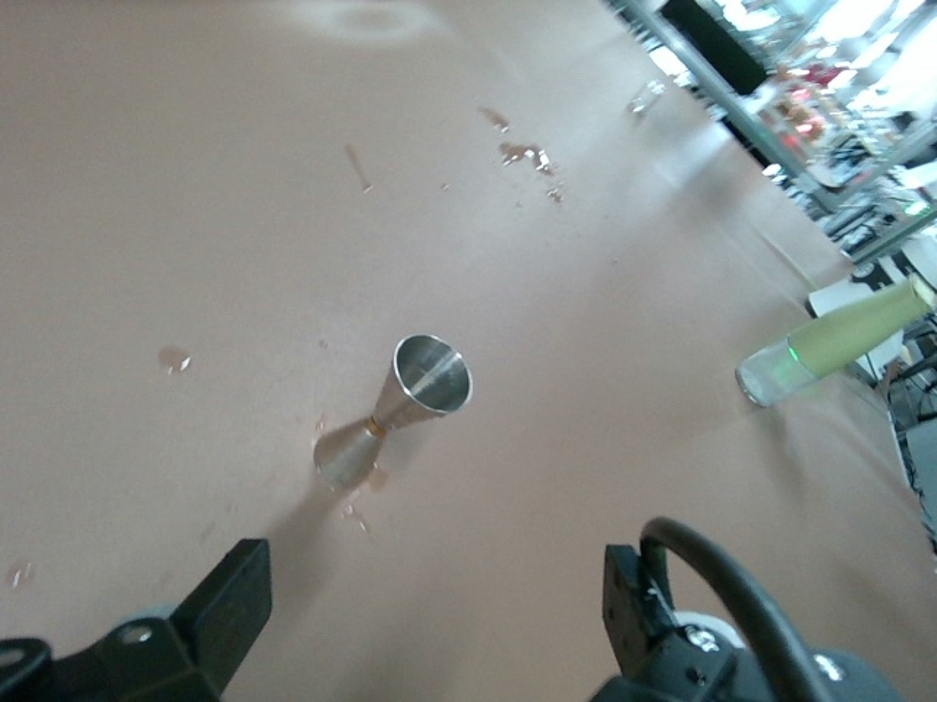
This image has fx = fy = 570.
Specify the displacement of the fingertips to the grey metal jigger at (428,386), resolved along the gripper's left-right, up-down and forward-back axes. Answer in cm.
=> For the tool tip to get to the grey metal jigger at (428,386), move it 1.5 cm to the left, 3.3 cm up and 15.2 cm forward.
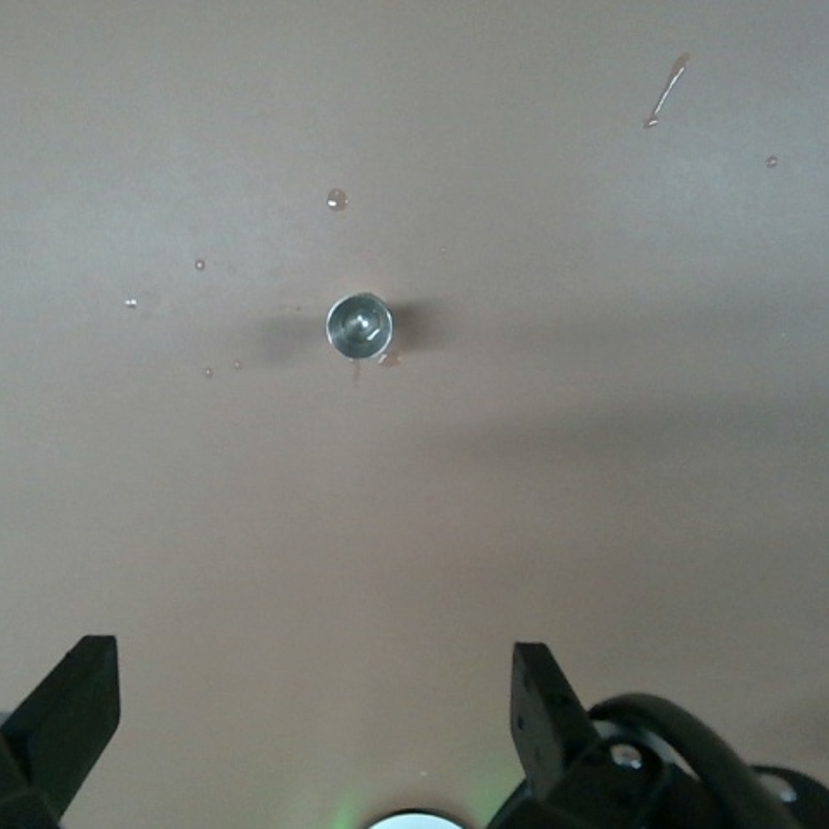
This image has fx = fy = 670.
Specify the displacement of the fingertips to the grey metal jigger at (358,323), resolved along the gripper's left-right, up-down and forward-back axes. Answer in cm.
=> For the tool tip to get to the grey metal jigger at (358,323), move it 1.0 cm to the right, 10.5 cm up and 33.9 cm forward.
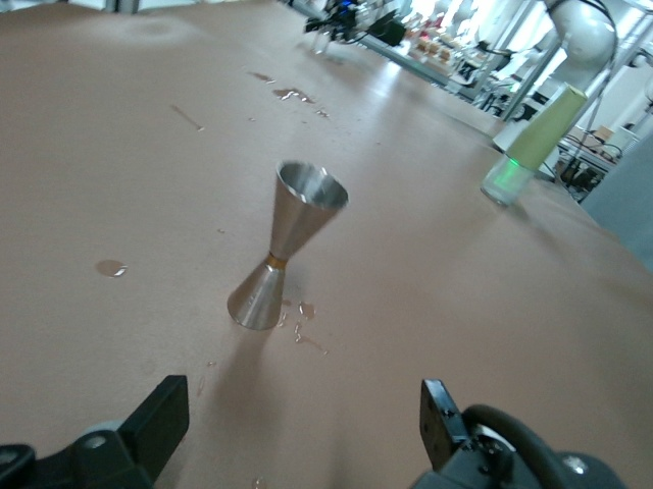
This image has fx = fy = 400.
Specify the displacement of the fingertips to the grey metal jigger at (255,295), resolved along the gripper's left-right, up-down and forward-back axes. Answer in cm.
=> For the tool tip to get to the grey metal jigger at (255,295), move it 4.3 cm to the left, 1.8 cm up and 12.1 cm forward.
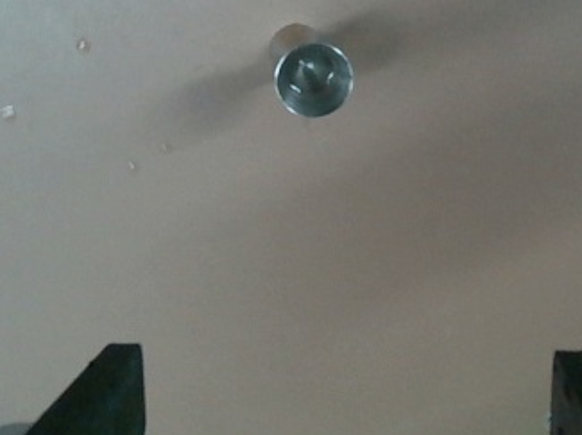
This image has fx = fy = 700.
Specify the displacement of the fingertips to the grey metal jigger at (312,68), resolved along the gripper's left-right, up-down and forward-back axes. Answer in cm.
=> For the tool tip to get to the grey metal jigger at (312,68), move it 3.9 cm to the left, 7.2 cm up and 27.0 cm forward.
